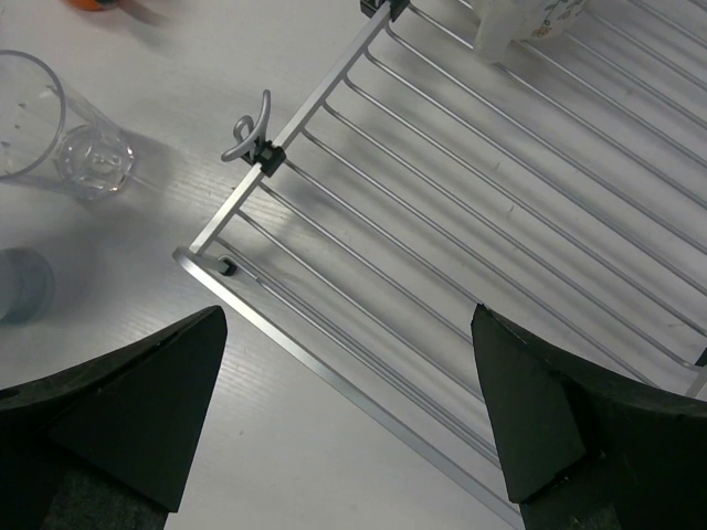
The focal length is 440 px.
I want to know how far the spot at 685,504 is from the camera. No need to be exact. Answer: roughly 0.05 m
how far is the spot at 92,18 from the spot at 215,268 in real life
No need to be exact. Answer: roughly 0.25 m
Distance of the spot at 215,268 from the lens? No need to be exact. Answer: roughly 0.33 m
